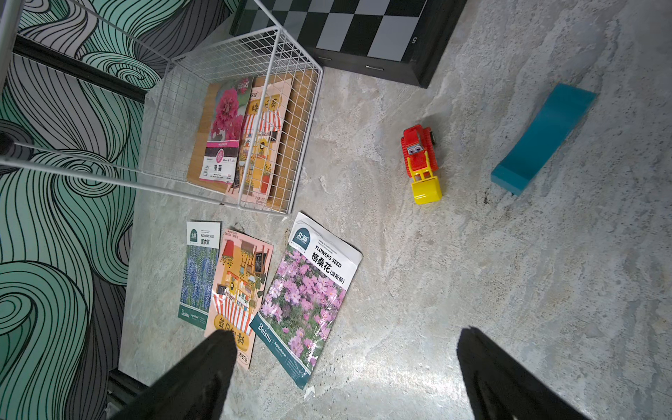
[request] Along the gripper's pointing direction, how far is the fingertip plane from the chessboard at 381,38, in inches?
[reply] 9.2 in forward.
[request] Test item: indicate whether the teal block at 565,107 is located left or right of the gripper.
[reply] My answer: right.
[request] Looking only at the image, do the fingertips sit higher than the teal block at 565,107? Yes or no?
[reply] No.
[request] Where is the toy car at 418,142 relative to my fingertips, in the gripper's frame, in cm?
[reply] Shift 7.2 cm right, 4.2 cm up and 15.9 cm forward.
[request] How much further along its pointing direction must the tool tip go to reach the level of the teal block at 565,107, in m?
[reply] That'd be 0.127 m.
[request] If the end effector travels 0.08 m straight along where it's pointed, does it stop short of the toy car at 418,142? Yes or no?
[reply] Yes.
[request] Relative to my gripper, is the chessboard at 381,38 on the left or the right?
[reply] Pretty sure it's right.
